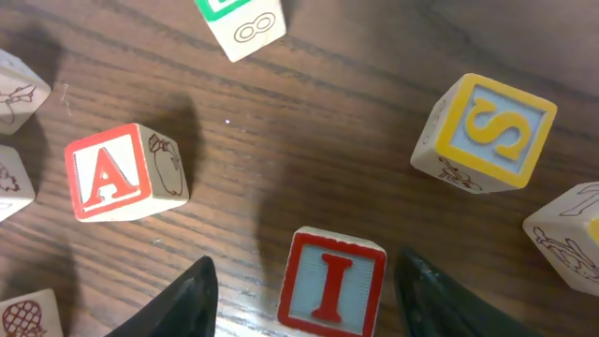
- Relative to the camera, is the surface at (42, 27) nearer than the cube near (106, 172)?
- no
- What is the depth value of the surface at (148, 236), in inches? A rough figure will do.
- 5 inches from the camera.
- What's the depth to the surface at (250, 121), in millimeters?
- Roughly 135 millimeters.
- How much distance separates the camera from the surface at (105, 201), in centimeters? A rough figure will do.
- Looks like 10 centimeters.
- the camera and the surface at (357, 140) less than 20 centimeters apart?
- yes
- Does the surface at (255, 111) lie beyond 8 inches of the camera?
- no
